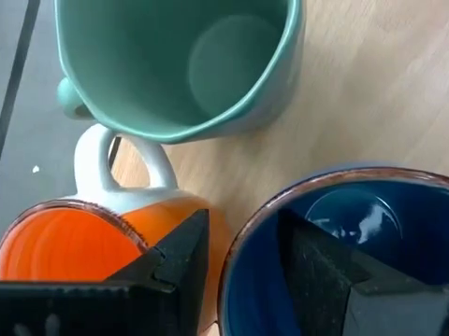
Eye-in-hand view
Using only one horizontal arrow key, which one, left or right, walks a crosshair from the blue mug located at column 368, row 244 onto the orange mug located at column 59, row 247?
left

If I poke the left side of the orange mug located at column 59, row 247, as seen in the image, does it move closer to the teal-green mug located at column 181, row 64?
yes

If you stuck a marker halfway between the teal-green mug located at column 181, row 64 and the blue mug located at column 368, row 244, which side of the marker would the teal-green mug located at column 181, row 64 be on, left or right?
left

